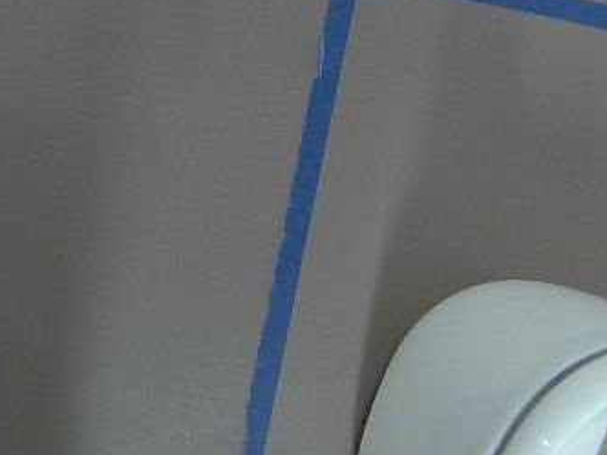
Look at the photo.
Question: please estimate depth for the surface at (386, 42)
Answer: 32.3 centimetres, roughly.

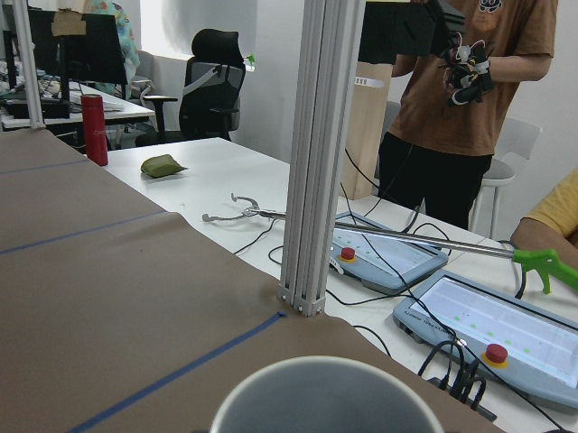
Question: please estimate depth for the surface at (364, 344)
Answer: 52.9 centimetres, roughly.

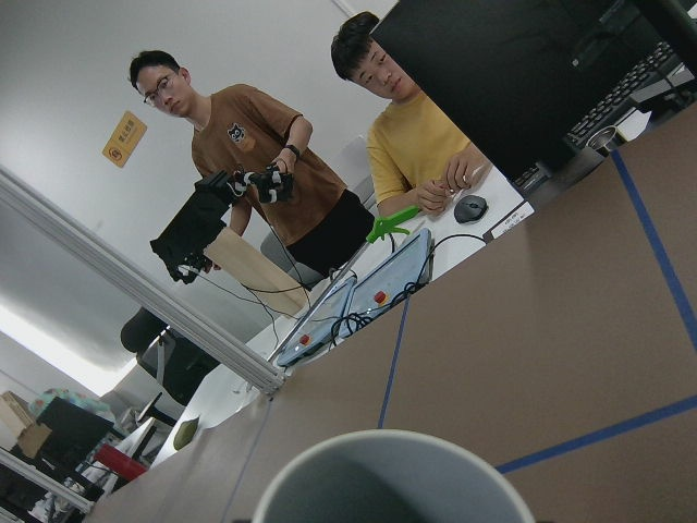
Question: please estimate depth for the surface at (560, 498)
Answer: 40.6 centimetres, roughly.

